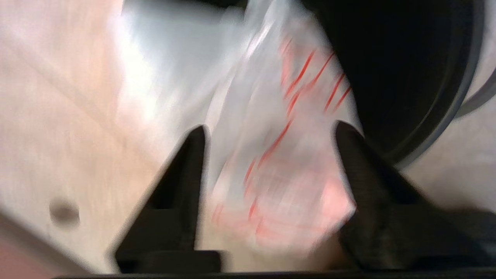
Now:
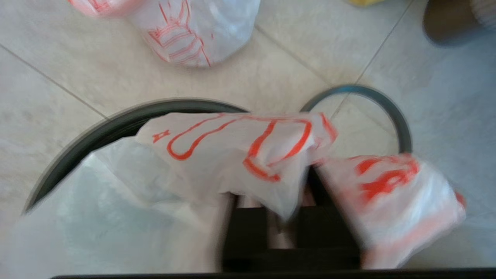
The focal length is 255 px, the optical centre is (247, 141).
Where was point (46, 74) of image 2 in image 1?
out of view
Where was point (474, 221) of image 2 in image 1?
out of view
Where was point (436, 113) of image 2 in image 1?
out of view
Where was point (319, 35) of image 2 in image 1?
out of view
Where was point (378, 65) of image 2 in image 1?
out of view
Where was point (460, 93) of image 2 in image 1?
out of view
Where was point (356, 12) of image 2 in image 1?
out of view
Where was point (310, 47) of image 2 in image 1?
out of view
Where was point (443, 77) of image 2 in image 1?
out of view
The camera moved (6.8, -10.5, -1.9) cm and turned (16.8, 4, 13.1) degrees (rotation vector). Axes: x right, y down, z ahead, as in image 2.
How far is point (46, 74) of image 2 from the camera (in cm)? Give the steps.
Match in image 1: out of view, so can't triangulate
Estimated depth ≈ 48.6 cm
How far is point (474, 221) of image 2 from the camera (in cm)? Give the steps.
Match in image 1: out of view, so can't triangulate
Estimated depth ≈ 54.9 cm
